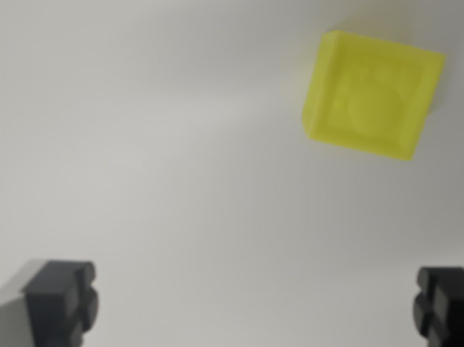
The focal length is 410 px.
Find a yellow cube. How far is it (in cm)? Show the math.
Pixel: (373, 95)
Edge pixels: (357, 149), (384, 41)
Apparent span = sqrt((384 - 357)**2 + (149 - 41)**2) = 111 px
Real span ~ 5.3 cm
Depth = focal length * real span / apparent span = 410 * 5.3 / 111 = 19.6 cm
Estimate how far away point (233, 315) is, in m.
0.295
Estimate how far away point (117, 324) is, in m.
0.298
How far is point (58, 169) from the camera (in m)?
0.267
